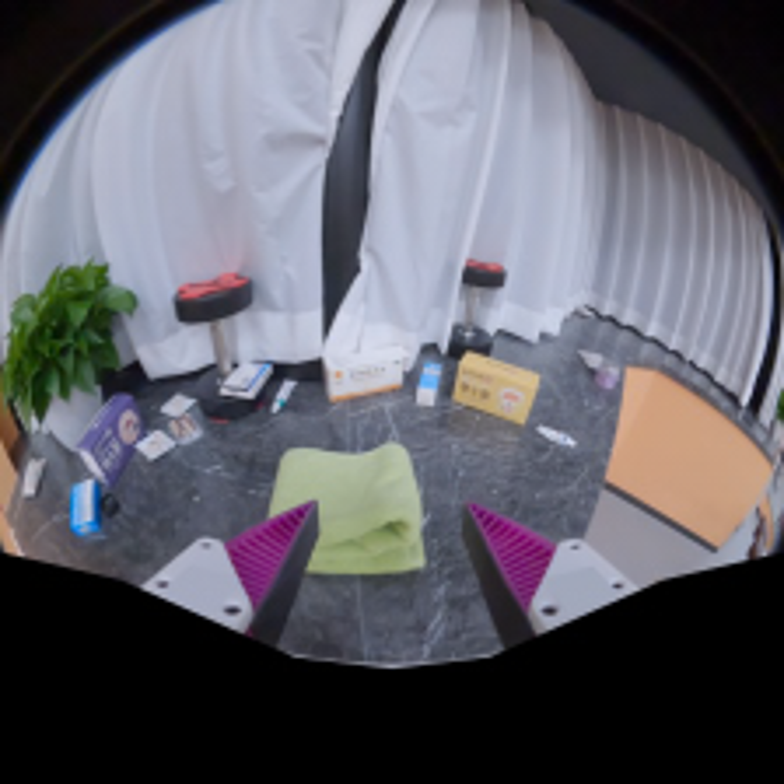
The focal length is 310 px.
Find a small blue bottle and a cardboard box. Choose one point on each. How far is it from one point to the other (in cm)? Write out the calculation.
Small blue bottle: at (432, 372), depth ~ 68.5 cm
Cardboard box: at (498, 386), depth ~ 60.2 cm
Difference in the image plane ~ 13.2 cm
Depth difference = 68.5 - 60.2 = 8.3 cm
Total distance = sqrt(difference in the image plane**2 + depth difference**2) = sqrt(13.2**2 + 8.3**2) = 15.6 cm
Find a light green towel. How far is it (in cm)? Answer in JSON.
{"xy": [351, 505], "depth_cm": 36.8}
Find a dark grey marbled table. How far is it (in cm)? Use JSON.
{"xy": [526, 463], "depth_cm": 51.8}
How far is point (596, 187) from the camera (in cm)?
110.6
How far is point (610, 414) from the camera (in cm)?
66.0
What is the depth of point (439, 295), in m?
0.708
